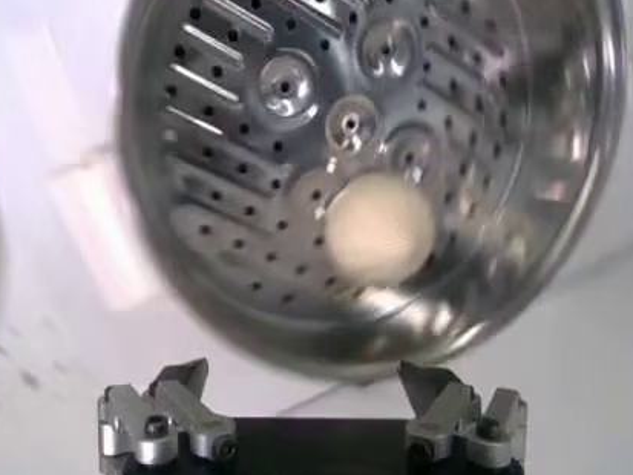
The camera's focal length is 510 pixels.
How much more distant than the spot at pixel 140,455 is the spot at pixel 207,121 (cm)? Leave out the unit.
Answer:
17.5
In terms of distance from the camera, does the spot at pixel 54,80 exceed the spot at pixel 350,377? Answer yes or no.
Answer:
Yes.
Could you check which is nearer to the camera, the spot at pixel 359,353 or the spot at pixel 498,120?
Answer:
spot at pixel 359,353
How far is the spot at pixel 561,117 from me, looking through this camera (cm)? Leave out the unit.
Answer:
35.5
